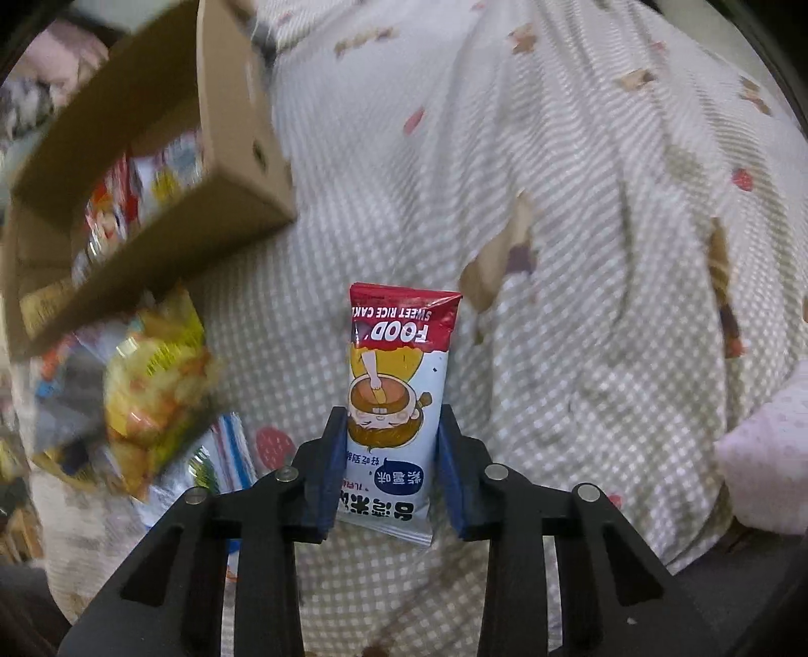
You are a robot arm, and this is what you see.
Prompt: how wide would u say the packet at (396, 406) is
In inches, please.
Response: 1.3

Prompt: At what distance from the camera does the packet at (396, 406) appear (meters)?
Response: 0.105

